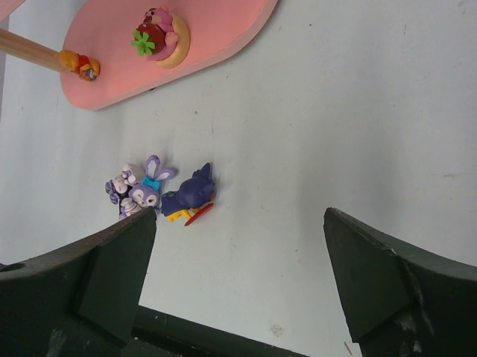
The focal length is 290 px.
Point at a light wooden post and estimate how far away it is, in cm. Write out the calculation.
Position in the image: (17, 46)
Edges: (29, 61), (36, 43)
Size in pixels = √((36 - 29)² + (61 - 43)²) = 19 px
Real size ≈ 2.8 cm
Depth = focal length × real size / size in pixels = 290 × 2.8 / 19 = 42.7 cm
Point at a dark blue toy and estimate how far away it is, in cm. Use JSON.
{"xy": [196, 191], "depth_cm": 30.3}
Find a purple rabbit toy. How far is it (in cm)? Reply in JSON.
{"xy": [144, 193], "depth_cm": 35.1}
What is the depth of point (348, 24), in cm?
26.6
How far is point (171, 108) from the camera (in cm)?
37.6
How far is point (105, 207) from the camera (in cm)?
43.3
